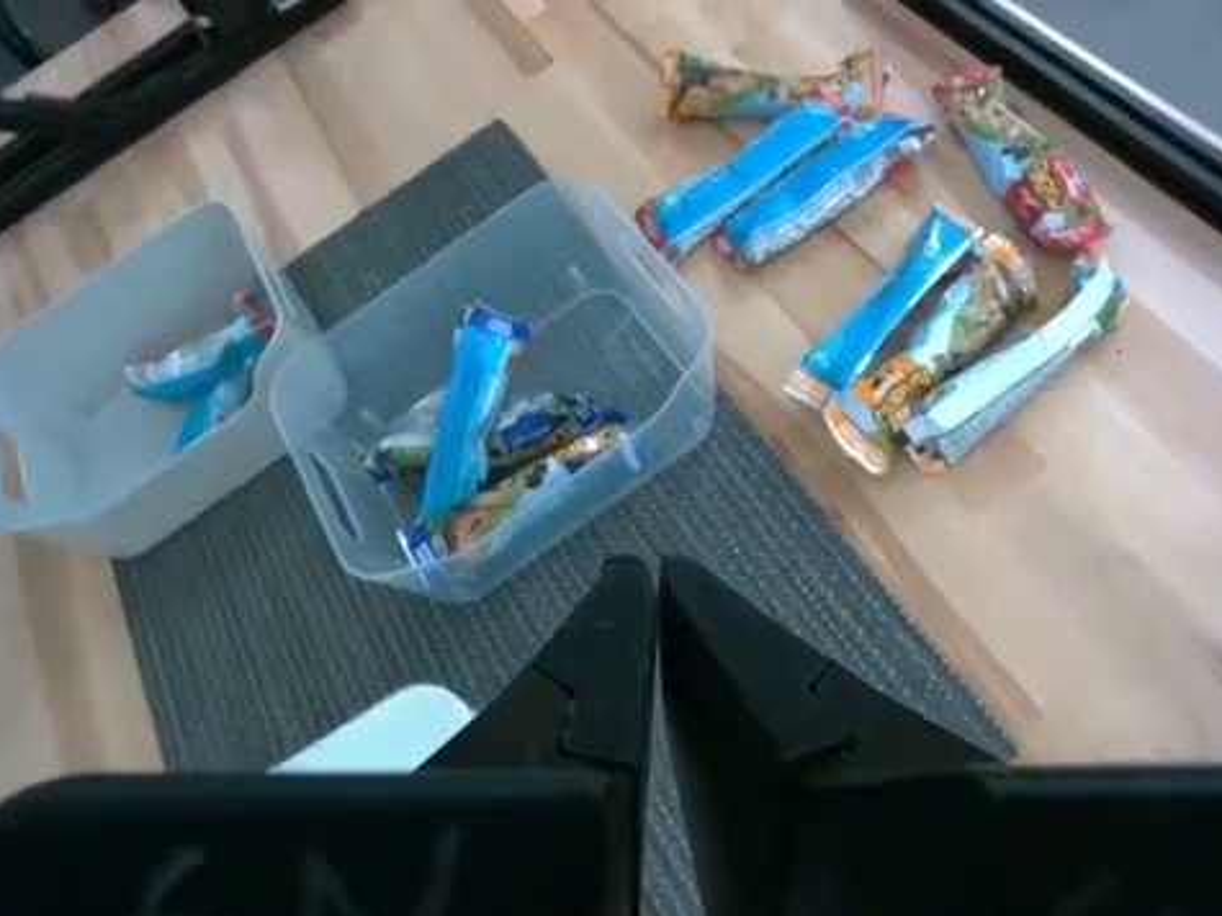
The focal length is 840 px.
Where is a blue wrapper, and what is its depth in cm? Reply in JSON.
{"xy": [832, 364], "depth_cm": 40.5}
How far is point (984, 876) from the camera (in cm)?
3.8
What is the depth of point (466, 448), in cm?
42.4
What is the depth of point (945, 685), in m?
0.353
